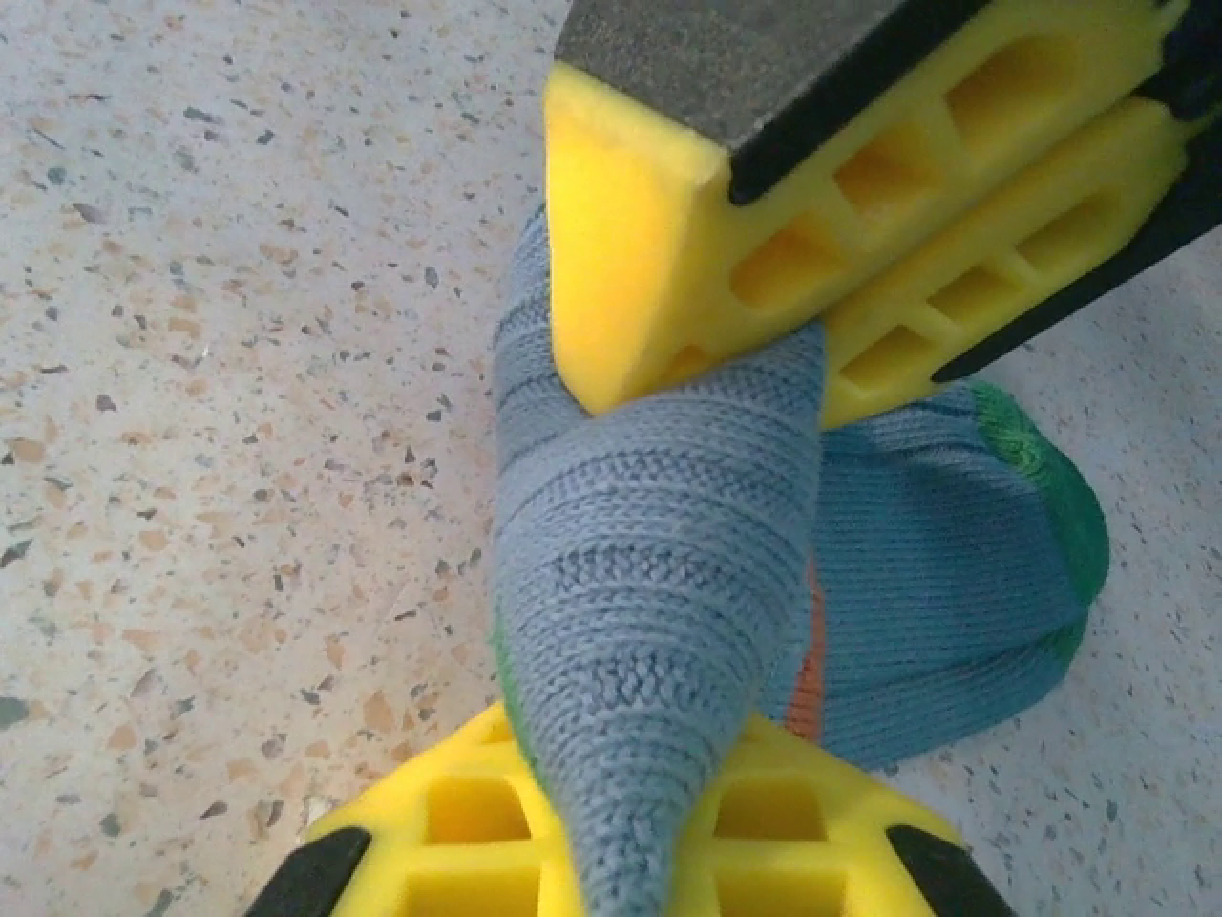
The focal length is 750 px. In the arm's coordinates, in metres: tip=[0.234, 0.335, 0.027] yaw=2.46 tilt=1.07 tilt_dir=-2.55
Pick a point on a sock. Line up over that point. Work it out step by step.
Sock: at (655, 516)
Spot straight below the gripper: (624, 744)
Error right in the picture ≈ -0.014 m (measured parallel to the ground, though from here the point appears right of the landing spot)
Error up in the picture ≈ 0.014 m
Picture right, in the arm's axes = (cos(yaw), sin(yaw)) = (cos(2.46), sin(2.46)) = (-0.777, 0.630)
Picture up, in the arm's axes = (-sin(yaw), cos(yaw)) = (-0.630, -0.777)
Move = error right × picture right + error up × picture up = -0.014 × (-0.777, 0.630) + 0.014 × (-0.630, -0.777) = (0.002, -0.020) m
New position = tip + move = (0.234, 0.335) + (0.002, -0.020) = (0.236, 0.315) m
Distance to move = √(0.002² + (-0.020)²) = 0.02010 m
Lined up to begin with (within 0.02 m)? 0.02010 ≥ 0.02, so no
